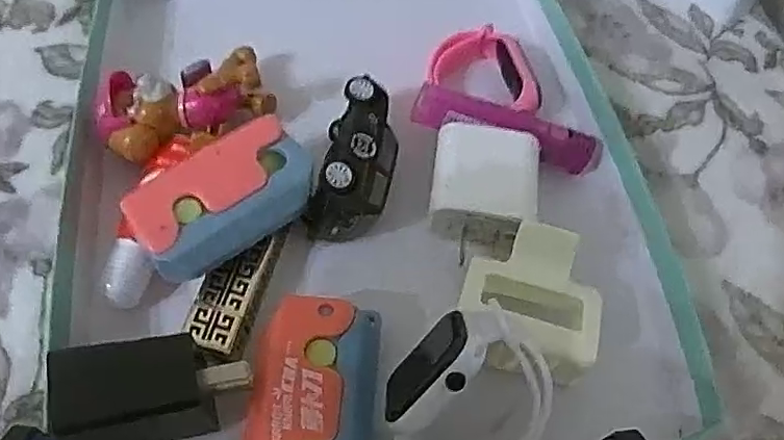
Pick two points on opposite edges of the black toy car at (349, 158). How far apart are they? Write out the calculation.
True span ≈ 2.9 cm
Opposite edges: (324, 152), (395, 171)
Span in the image = √((395 − 324)² + (171 − 152)²) = 73 px
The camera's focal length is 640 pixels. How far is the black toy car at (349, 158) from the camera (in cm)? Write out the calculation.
Distance = focal length × true span / span in the image = 640 × 2.9 / 73 = 25.4 cm
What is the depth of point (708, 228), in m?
0.255
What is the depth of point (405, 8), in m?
0.329
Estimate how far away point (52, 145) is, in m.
0.304
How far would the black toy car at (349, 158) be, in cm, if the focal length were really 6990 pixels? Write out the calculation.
Distance = focal length × true span / span in the image = 6990 × 2.9 / 73 = 277.7 cm
